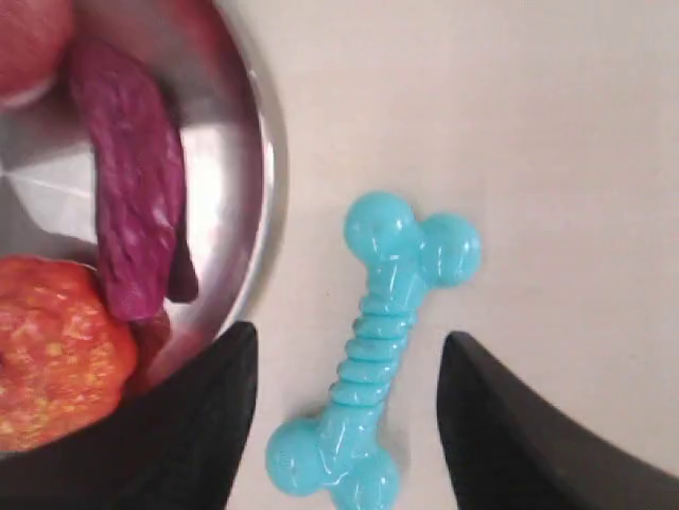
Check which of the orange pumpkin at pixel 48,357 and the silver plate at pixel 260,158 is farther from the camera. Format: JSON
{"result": "silver plate"}
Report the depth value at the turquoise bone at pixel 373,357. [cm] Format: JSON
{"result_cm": 22.6}
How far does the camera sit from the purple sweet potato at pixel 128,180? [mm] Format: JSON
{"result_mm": 218}
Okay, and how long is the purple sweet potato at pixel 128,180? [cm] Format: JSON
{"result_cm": 11.8}
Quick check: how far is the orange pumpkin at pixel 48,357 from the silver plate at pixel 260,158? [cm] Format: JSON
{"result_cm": 11.9}
